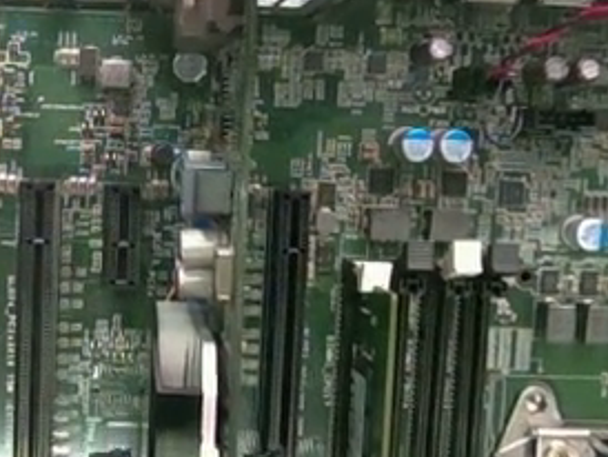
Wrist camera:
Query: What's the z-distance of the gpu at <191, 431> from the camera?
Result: I'd estimate 14.7 centimeters.
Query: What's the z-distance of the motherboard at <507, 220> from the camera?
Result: I'd estimate 23.4 centimeters.
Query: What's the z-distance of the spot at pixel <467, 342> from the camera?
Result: I'd estimate 23.0 centimeters.
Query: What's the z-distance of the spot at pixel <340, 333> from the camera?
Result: I'd estimate 22.7 centimeters.
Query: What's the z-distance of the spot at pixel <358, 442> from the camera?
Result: I'd estimate 23.0 centimeters.
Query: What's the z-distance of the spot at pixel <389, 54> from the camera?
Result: I'd estimate 22.4 centimeters.
